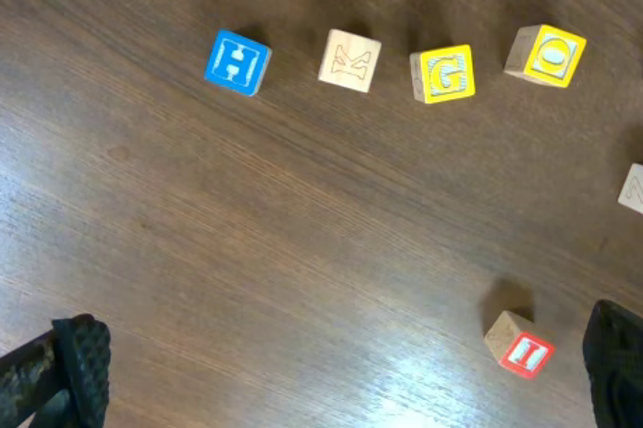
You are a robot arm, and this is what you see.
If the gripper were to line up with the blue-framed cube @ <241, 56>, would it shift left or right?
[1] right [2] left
2
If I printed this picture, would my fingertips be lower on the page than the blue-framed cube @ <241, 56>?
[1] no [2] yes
2
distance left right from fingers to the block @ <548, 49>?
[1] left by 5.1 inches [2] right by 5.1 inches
2
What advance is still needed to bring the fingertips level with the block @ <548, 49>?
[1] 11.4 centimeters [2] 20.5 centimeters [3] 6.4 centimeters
2
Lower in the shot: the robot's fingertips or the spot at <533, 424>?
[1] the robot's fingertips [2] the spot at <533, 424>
2
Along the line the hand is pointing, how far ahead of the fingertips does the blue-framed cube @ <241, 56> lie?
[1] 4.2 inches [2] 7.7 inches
2
